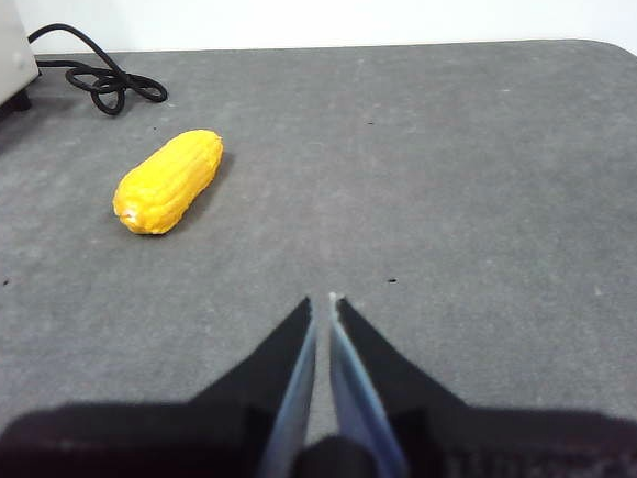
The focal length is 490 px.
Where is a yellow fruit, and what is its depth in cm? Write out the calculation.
Position in the image: (157, 191)
Endpoints: (149, 158), (191, 200)
Size in pixels = √((191 - 149)² + (200 - 158)²) = 59 px
Actual size ≈ 4.4 cm
Depth = focal length · actual size / size in pixels = 490 · 4.4 / 59 = 36.5 cm
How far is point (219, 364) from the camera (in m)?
0.262
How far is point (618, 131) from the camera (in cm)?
47.9
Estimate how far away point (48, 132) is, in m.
0.506
